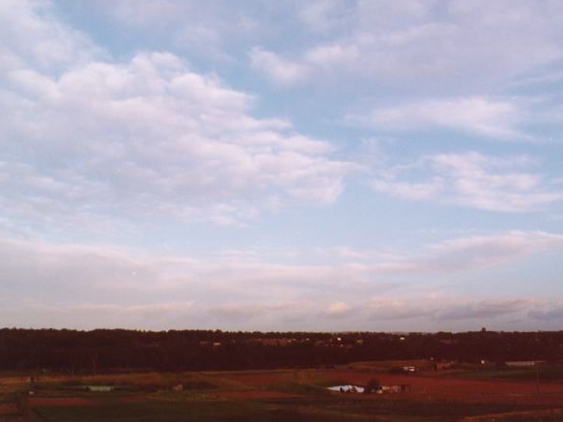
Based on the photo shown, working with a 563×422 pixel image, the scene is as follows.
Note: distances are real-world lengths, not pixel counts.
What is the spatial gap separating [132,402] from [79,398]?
9119 millimetres

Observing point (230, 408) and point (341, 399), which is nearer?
point (230, 408)

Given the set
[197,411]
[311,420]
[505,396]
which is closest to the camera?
[311,420]

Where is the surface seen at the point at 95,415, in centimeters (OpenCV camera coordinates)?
(-1643, 1808, 5917)

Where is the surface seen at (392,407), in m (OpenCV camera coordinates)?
(10.69, 18.89, 64.12)

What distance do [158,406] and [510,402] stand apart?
36.0 meters

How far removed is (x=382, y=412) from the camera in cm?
5845

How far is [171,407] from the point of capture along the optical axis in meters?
67.6

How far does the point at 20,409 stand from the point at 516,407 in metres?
46.1

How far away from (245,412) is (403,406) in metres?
16.3

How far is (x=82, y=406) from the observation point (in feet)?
226

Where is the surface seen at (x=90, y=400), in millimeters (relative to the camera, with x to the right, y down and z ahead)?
(-21817, 21638, 76603)

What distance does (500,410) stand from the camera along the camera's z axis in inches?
2316

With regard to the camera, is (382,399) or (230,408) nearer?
(230,408)

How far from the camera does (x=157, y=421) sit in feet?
175

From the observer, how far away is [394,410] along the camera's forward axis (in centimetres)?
5990

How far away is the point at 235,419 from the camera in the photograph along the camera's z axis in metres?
53.0

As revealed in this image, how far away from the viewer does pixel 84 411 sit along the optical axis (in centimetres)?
6258

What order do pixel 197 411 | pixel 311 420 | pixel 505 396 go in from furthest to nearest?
pixel 505 396 > pixel 197 411 > pixel 311 420

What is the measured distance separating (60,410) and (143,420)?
1324 centimetres

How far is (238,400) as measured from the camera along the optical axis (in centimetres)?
7552

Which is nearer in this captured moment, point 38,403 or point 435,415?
point 435,415

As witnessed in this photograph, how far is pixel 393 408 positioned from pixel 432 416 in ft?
26.4
